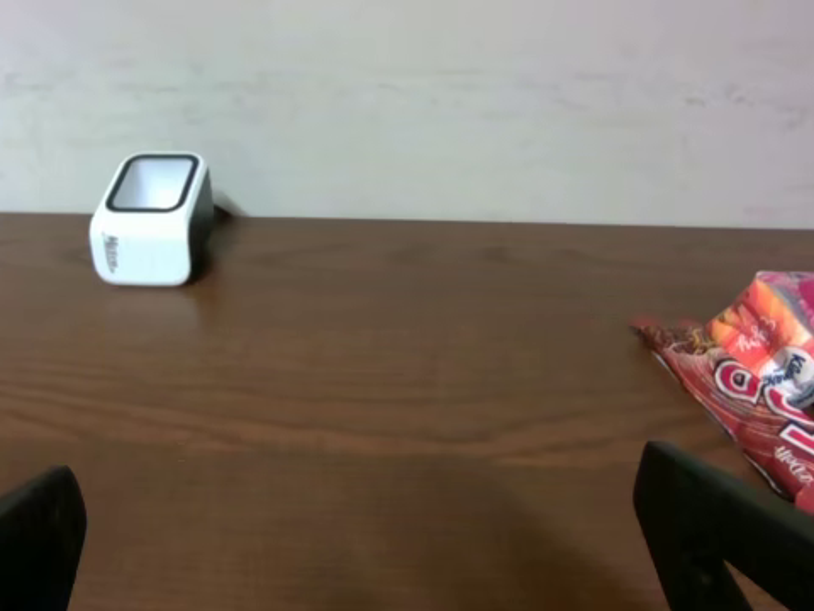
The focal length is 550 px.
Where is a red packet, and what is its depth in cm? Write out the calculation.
Location: (777, 401)
Opposite edges: (739, 447), (782, 397)
Size in the image = √((782 - 739)² + (447 - 397)²) = 66 px
Actual size ≈ 3.7 cm
Distance = focal length · actual size / size in the image = 550 · 3.7 / 66 = 30.8 cm
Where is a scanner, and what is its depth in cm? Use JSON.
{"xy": [150, 219], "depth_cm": 45.5}
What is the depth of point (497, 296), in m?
0.473
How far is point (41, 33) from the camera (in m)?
0.534
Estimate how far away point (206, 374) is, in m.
0.386
